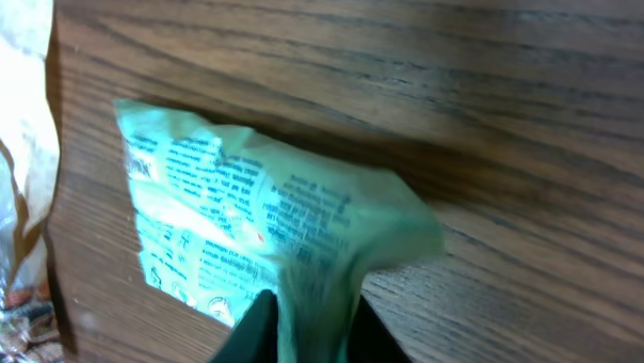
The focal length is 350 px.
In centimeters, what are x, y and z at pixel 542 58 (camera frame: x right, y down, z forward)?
(5.8, -3.2, 9.0)

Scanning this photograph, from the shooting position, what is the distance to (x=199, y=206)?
124 millimetres

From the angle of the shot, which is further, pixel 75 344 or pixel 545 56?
pixel 75 344

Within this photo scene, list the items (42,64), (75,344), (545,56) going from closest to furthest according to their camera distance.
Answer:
1. (545,56)
2. (42,64)
3. (75,344)

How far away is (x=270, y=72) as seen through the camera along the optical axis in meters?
0.12

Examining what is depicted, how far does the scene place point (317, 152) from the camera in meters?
0.12

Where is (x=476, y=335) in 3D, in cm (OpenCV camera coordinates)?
(5.5, 5.5, 12.3)

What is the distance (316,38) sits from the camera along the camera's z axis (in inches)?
4.24

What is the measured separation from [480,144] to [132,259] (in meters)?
0.17

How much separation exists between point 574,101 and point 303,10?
8.1 centimetres

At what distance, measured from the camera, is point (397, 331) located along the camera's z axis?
5.29 inches

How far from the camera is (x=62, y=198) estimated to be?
0.18 metres

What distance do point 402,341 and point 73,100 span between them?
0.17m

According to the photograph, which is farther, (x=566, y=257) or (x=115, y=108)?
(x=115, y=108)

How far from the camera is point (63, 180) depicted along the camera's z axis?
0.17m

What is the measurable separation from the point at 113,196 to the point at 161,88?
6.5 cm

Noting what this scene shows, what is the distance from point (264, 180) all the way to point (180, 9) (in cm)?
6.9

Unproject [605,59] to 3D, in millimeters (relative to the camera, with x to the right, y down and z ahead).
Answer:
(71, -30, 85)

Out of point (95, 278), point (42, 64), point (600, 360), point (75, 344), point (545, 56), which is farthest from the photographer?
point (75, 344)

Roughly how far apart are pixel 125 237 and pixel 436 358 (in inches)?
6.00

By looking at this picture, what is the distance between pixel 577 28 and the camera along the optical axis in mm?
85

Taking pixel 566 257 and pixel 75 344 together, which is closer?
pixel 566 257

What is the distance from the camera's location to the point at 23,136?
6.32 inches
